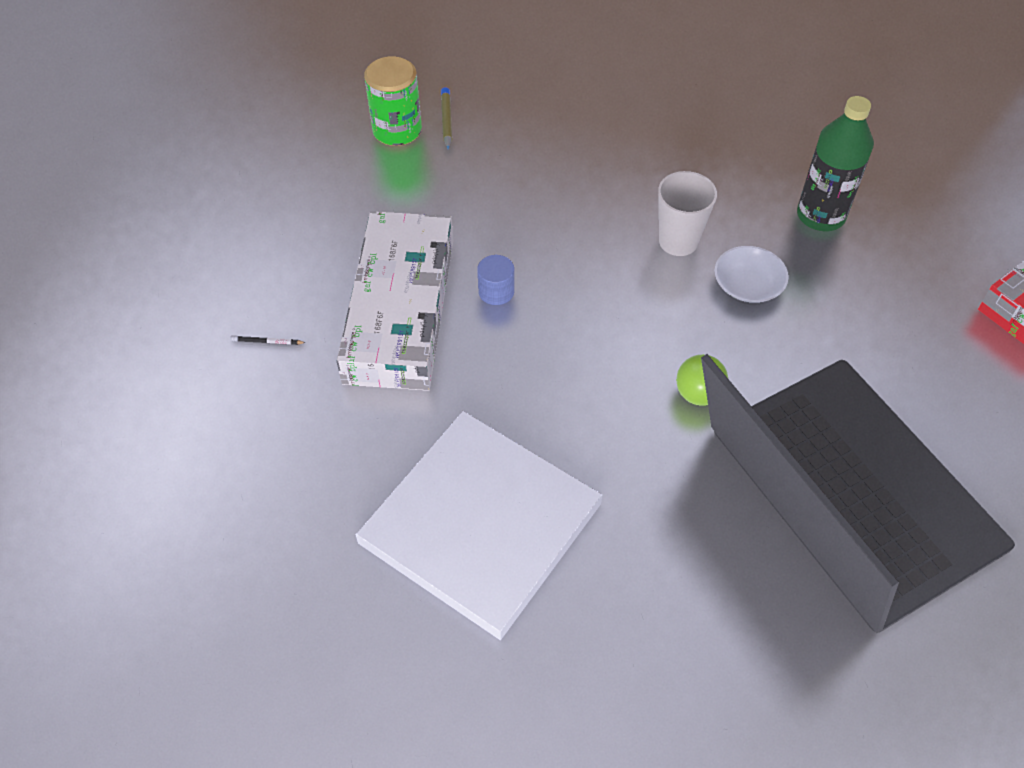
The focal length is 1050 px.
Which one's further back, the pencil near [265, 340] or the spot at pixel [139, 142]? The spot at pixel [139, 142].
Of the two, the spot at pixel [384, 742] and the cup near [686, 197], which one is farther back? The cup near [686, 197].
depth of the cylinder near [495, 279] 136cm.
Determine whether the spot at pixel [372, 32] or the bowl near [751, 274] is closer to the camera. The bowl near [751, 274].
